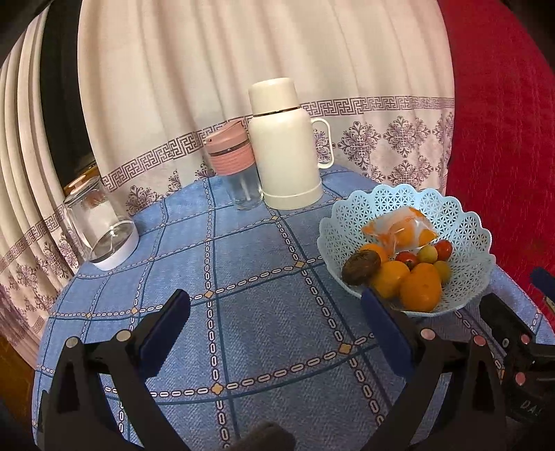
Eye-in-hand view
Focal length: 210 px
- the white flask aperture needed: 12 cm.
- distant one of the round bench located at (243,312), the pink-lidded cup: The pink-lidded cup.
